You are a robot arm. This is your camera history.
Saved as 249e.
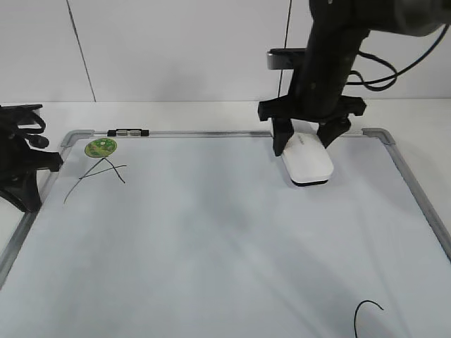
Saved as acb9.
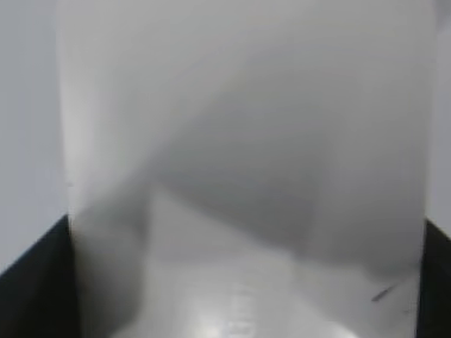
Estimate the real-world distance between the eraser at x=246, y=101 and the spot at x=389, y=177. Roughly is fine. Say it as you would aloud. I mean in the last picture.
three centimetres
